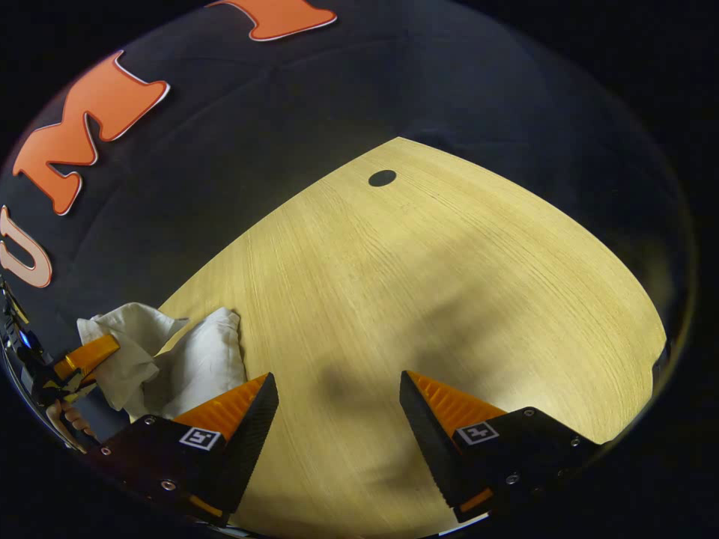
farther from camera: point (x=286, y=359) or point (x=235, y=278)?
point (x=235, y=278)
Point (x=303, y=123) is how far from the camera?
40.2 centimetres
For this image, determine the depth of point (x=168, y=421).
5.6 centimetres
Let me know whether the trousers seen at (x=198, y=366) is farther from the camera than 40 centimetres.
no
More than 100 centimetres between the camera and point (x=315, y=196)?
no
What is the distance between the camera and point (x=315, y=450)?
19.3 centimetres
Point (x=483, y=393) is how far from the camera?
16.9 centimetres
